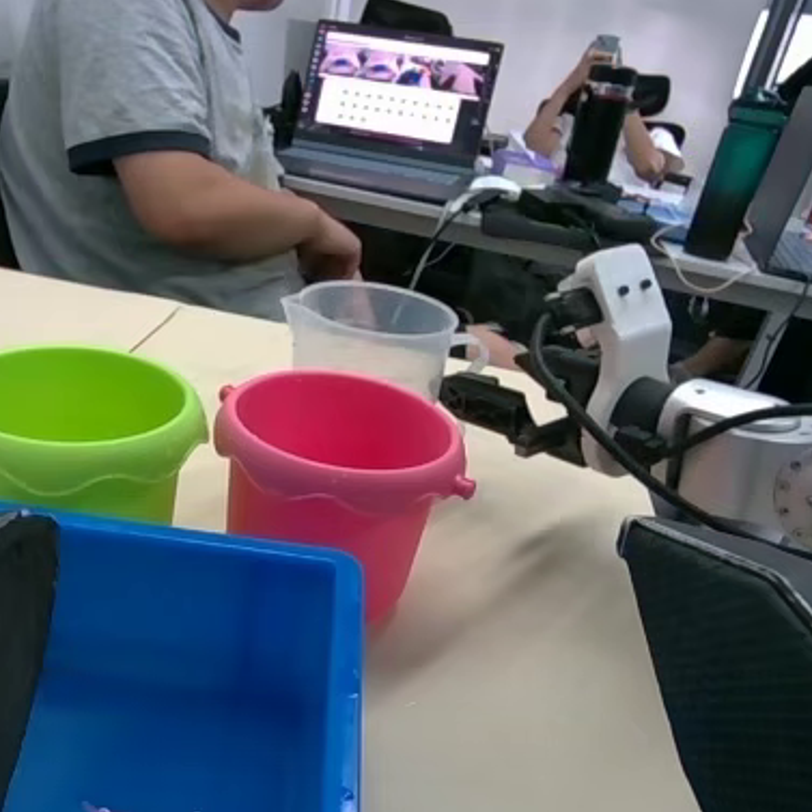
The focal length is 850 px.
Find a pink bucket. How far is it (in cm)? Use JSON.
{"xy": [365, 483], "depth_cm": 32.9}
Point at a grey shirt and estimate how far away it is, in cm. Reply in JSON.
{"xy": [130, 70], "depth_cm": 89.6}
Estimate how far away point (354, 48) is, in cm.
133.1
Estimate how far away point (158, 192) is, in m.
0.917
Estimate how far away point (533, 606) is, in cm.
40.7
